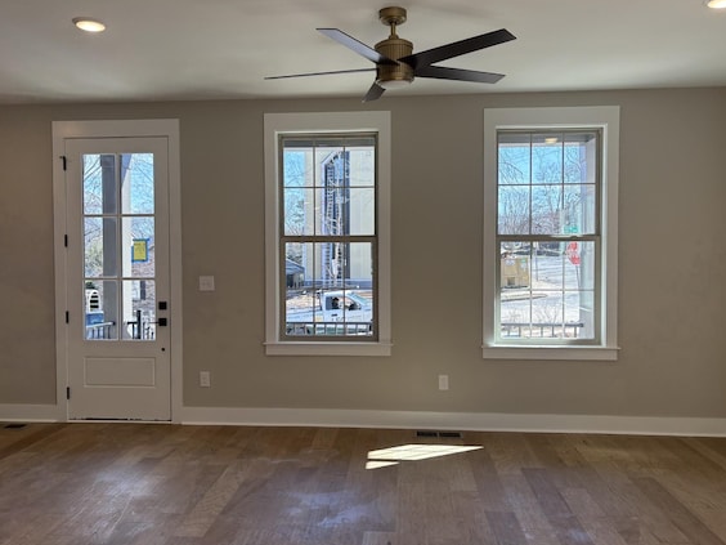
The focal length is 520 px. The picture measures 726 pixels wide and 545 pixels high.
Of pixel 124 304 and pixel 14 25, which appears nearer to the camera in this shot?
pixel 14 25

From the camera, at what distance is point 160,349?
426cm

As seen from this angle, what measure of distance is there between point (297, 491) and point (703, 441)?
3002mm

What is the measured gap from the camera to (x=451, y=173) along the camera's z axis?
4063 mm

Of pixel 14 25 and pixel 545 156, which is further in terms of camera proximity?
pixel 545 156

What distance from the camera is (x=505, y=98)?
4015 mm

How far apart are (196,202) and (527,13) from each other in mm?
2813

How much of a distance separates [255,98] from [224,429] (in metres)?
2.65

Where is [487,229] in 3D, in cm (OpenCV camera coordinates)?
(97, -33, 405)

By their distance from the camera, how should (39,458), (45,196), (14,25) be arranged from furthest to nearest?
(45,196)
(39,458)
(14,25)

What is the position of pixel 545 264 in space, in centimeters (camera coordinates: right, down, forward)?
(145, -6, 414)

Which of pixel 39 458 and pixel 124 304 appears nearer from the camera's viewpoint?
pixel 39 458

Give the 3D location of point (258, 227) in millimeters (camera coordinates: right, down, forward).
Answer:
(-851, -366, 4194)

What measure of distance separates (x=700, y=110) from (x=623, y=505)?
291cm

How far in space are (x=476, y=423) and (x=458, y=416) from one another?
0.15m

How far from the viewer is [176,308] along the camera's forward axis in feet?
13.9

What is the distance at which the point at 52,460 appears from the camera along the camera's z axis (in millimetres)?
3537

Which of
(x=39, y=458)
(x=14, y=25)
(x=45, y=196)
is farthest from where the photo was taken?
(x=45, y=196)

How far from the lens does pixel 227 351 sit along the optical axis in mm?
4254

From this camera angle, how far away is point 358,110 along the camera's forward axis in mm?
4088

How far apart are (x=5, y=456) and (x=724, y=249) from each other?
17.8ft

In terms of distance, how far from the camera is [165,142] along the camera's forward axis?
4.20 m

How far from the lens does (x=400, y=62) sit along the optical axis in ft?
8.10
